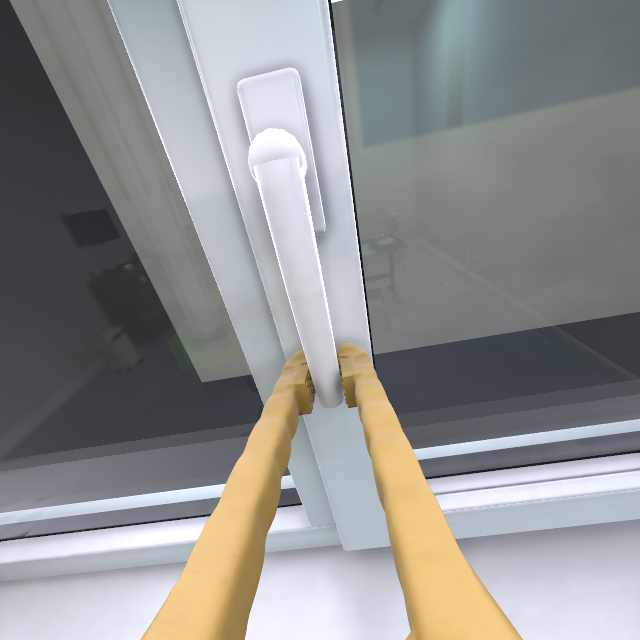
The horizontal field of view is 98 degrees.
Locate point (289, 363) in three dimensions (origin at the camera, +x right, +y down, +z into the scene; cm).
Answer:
(-1.8, 2.5, 16.1)

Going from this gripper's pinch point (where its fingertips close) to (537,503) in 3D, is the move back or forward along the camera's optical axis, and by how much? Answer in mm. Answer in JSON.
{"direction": "forward", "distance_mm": 111}

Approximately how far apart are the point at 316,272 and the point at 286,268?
1.3 cm

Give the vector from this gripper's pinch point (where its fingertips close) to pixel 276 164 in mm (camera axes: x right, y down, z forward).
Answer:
(-20, -83, -77)

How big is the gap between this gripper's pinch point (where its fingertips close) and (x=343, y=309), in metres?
0.038

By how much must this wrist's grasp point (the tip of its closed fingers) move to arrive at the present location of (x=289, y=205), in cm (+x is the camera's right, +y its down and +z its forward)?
(-1.6, -7.1, -7.1)

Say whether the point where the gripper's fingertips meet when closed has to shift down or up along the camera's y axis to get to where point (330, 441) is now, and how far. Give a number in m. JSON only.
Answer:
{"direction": "down", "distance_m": 0.074}

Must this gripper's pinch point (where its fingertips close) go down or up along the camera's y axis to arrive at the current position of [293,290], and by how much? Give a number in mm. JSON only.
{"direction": "up", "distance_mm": 42}

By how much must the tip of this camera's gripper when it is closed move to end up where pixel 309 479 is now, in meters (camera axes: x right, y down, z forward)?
(-0.016, 0.143, 0.125)

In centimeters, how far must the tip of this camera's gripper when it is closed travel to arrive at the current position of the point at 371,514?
21.5

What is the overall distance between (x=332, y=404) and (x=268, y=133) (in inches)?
4.97

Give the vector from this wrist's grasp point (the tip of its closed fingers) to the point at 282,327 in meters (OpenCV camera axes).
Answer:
(-0.030, -0.024, 0.011)

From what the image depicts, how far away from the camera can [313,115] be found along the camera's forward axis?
0.423 feet

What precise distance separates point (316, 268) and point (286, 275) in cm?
1.3

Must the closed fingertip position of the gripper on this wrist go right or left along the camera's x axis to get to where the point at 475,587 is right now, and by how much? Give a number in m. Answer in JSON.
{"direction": "right", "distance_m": 0.021}

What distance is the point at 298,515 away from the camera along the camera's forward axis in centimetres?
35.8

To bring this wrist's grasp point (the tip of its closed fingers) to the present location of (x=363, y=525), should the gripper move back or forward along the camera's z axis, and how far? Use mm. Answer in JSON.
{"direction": "forward", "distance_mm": 125}

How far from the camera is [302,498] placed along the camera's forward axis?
31.2 cm

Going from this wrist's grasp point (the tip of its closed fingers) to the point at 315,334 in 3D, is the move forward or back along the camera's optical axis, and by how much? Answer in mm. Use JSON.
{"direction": "back", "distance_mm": 45}

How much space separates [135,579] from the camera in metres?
0.373
